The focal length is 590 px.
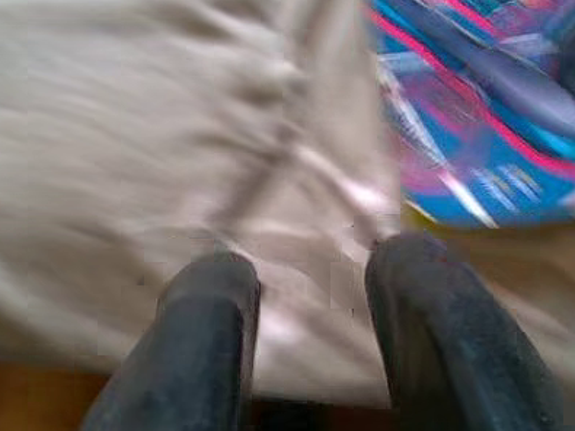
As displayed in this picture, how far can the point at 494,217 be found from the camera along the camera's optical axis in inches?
8.27

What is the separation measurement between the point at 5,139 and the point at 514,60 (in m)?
0.203

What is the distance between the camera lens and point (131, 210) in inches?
9.43

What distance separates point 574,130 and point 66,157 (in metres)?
0.196

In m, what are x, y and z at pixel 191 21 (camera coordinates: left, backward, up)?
(0.039, -0.240, 0.079)

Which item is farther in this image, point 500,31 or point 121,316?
point 121,316

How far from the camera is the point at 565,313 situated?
0.698ft

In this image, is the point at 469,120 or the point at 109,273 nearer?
the point at 469,120

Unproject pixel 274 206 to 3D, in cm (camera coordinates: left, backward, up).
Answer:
(0.6, -23.4, 0.3)

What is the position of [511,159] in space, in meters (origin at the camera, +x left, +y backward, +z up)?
(-0.081, -0.209, 0.020)

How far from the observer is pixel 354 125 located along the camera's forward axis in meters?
0.228

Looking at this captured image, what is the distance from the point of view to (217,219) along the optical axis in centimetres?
23.7

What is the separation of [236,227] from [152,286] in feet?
0.148

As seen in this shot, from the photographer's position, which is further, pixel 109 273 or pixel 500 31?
pixel 109 273

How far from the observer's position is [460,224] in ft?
0.701

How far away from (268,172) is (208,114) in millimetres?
34

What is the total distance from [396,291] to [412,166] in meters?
0.144

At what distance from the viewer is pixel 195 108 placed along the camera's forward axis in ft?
0.777

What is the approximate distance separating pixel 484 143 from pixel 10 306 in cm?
21.0

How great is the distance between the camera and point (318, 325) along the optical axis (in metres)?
0.237

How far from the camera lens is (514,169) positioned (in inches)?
8.19
